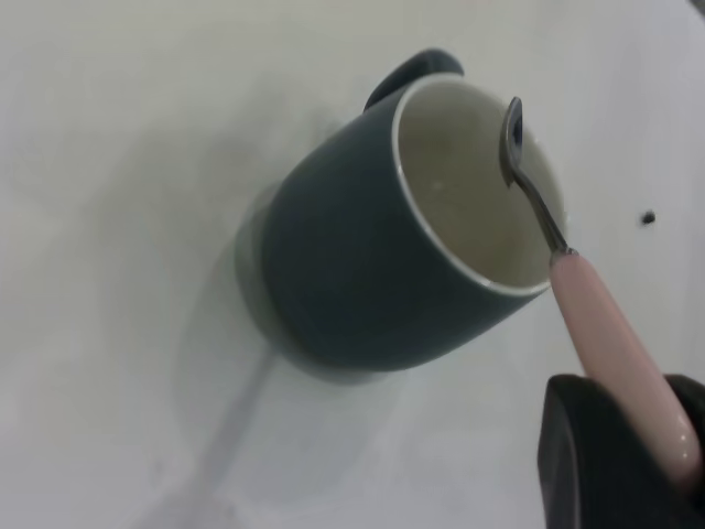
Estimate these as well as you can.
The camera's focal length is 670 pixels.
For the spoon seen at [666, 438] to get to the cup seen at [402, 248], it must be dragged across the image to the left.
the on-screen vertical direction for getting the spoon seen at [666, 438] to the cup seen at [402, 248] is up
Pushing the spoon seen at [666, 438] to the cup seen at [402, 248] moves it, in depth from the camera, farther
